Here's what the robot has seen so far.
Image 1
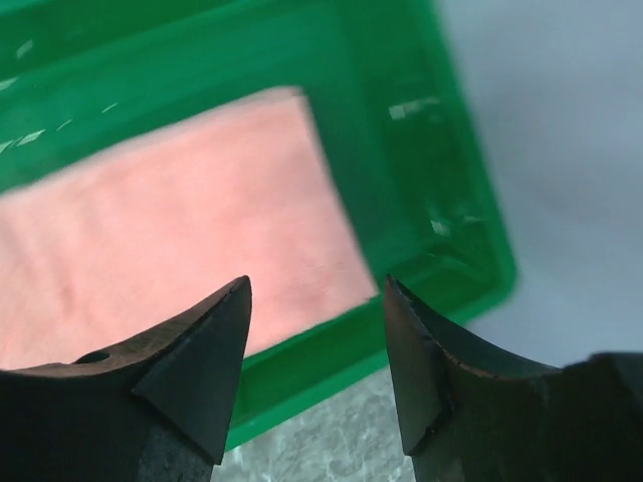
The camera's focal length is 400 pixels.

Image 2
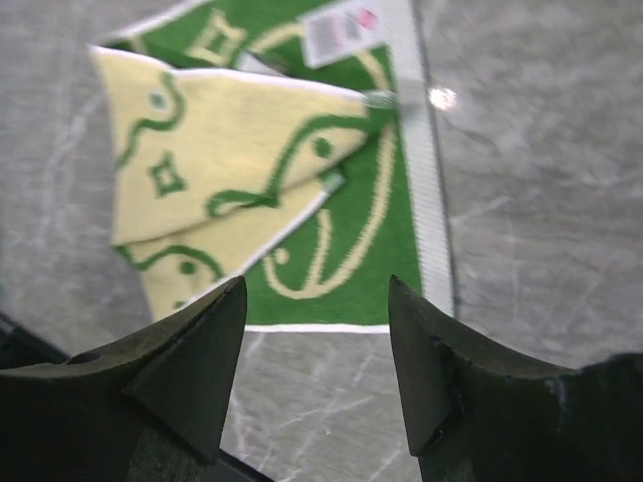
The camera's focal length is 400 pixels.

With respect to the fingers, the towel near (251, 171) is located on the left.
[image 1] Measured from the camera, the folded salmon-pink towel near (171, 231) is two hundred twenty-seven millimetres away.
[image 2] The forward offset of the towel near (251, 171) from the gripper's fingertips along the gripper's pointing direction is one hundred twelve millimetres.
